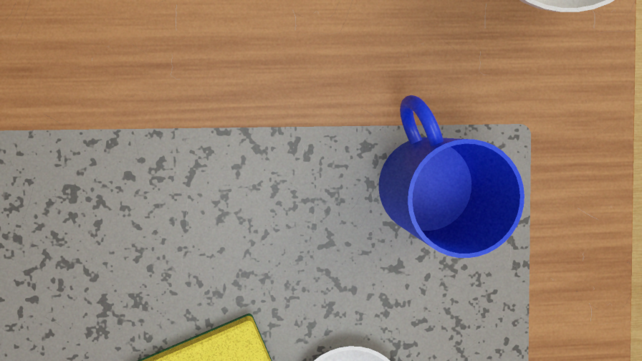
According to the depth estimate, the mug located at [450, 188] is 0.555 meters from the camera.
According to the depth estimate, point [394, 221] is 0.553 meters from the camera.
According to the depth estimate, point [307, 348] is 0.557 meters from the camera.
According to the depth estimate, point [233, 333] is 0.525 meters from the camera.
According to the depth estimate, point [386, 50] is 0.547 meters from the camera.
